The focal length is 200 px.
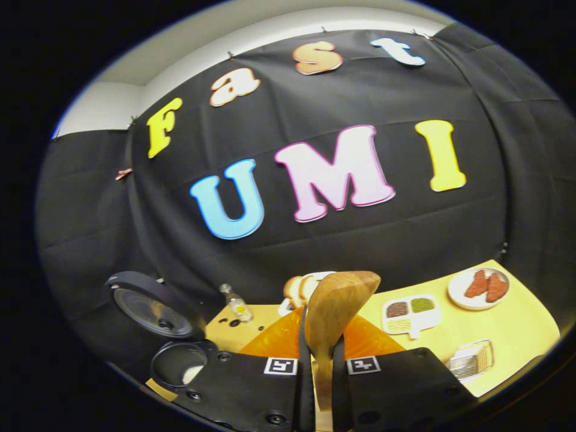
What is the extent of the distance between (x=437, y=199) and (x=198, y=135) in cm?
103.2

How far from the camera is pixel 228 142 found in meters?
0.704

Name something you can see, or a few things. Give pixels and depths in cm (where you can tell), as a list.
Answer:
- cooker [177, 363]
- small bottle [237, 303]: 61.0 cm
- bread bun [297, 288]: 43.5 cm
- divided sauce dish [411, 312]: 38.8 cm
- spoon [333, 312]: 7.6 cm

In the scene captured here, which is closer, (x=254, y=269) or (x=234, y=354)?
(x=234, y=354)

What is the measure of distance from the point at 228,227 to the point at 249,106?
56.3 centimetres

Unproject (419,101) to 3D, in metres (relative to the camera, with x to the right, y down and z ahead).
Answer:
(0.480, -0.521, 0.492)

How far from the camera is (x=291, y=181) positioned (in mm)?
674

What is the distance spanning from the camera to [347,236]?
66.0 centimetres

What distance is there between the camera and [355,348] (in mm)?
71

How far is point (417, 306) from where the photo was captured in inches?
15.63

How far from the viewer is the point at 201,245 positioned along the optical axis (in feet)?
2.586

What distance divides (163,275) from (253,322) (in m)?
0.539

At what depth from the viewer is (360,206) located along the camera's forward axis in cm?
63.0

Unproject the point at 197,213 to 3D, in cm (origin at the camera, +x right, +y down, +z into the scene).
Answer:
(-39.8, -1.2, 77.7)

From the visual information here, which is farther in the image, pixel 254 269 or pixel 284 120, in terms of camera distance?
pixel 254 269

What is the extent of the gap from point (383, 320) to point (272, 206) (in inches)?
22.22

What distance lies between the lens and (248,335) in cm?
53.8

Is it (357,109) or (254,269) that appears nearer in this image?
(357,109)
